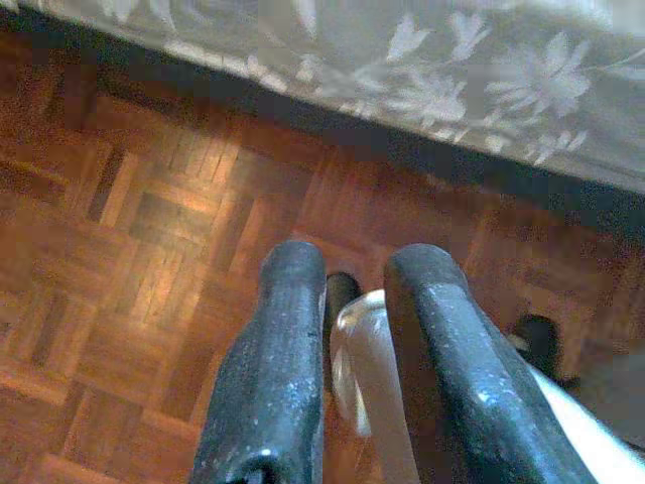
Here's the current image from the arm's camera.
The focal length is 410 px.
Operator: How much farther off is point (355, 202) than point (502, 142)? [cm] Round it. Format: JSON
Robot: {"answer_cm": 25}
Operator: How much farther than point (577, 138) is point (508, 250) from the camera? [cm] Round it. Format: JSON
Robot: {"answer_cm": 30}
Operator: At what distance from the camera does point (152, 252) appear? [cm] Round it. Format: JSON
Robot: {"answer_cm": 66}
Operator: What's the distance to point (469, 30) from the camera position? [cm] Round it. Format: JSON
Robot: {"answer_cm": 30}
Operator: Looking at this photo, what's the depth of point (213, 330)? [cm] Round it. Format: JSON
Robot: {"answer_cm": 66}
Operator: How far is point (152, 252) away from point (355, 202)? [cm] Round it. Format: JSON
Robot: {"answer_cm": 34}
